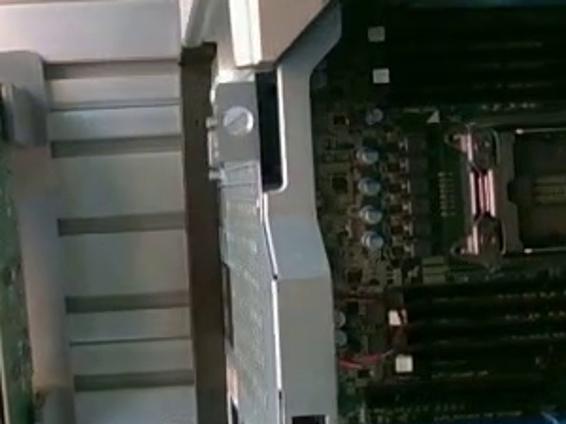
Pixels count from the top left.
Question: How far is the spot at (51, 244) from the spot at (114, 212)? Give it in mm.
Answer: ~35 mm

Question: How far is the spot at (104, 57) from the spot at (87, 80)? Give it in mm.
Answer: ~15 mm

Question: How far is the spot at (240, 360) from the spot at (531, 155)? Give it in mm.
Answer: ~183 mm

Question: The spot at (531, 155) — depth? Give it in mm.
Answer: Roughly 387 mm from the viewpoint.

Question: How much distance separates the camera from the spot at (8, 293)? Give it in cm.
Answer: Depth: 30.7 cm.

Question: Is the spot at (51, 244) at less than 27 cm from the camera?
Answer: no

